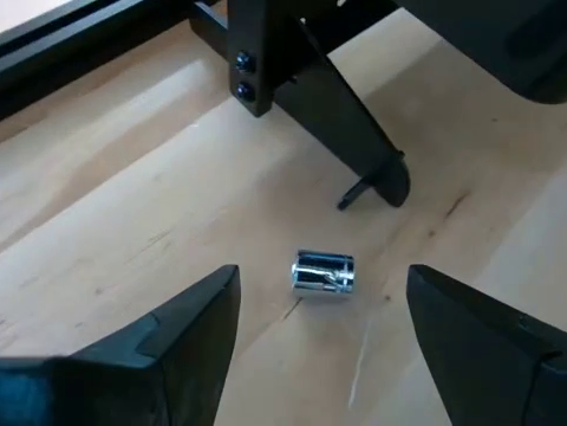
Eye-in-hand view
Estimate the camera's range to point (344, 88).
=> 13.6 cm.
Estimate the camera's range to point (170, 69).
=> 18.3 cm.
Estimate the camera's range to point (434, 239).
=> 15.4 cm.
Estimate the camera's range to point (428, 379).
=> 13.1 cm.
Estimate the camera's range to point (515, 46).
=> 8.3 cm.
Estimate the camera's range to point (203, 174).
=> 16.0 cm.
